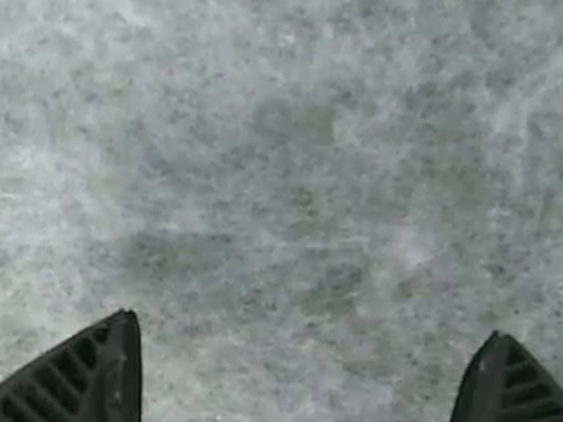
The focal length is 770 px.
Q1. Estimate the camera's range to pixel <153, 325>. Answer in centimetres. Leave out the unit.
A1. 13.4

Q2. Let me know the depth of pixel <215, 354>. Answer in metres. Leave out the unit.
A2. 0.135

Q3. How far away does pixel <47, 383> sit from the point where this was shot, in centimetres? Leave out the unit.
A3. 10.6

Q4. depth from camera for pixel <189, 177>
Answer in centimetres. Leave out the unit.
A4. 13.2

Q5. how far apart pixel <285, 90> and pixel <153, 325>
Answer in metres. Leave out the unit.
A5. 0.047

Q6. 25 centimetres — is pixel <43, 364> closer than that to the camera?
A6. Yes.

